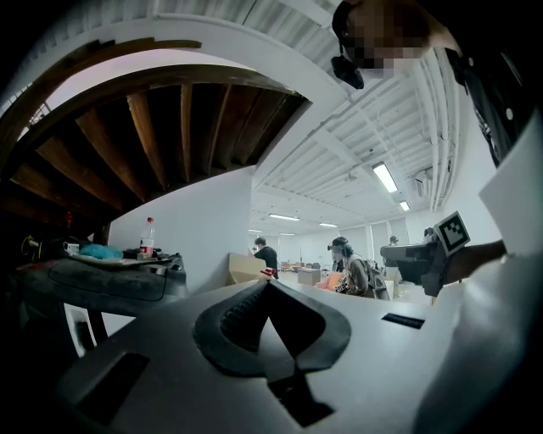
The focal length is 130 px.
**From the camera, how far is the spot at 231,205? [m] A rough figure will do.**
1.71 meters

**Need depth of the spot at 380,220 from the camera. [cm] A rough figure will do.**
392 centimeters

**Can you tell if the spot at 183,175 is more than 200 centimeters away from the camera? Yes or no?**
no

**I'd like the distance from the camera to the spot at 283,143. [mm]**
1362 millimeters

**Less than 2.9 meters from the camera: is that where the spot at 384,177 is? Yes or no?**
yes

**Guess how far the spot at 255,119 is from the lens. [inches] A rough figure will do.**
42 inches

